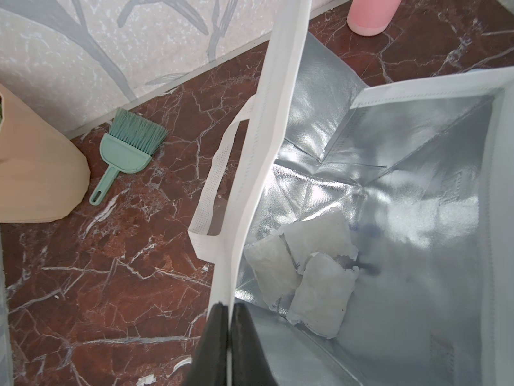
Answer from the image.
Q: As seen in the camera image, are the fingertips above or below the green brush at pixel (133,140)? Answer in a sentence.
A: In the camera image, the fingertips are below the green brush at pixel (133,140).
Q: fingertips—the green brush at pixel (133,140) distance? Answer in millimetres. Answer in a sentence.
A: The green brush at pixel (133,140) lies roughly 432 millimetres from the fingertips.
